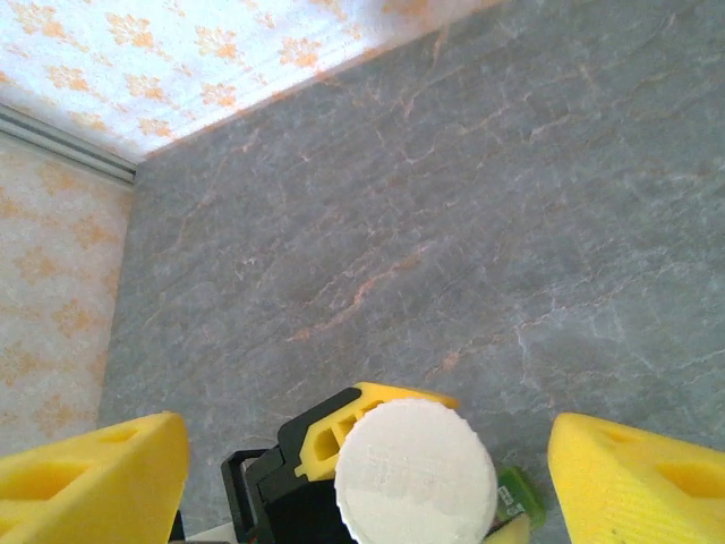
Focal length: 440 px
Prompt: Looking through the gripper camera, what's the vertical distance between the gripper's aim line and the white ribbed cap at column 416, row 475?
(a) down: 3 centimeters
(b) up: 3 centimeters
Response: a

